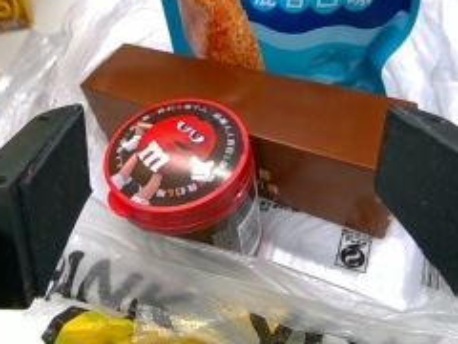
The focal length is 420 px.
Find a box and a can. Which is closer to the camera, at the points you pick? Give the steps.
Box: pixel (315, 123), depth ~ 20.2 cm
Can: pixel (178, 157), depth ~ 17.5 cm
Depths: 17.5 < 20.2
Answer: can
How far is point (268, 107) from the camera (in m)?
0.21
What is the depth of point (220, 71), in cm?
24.2
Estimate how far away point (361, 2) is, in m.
0.20
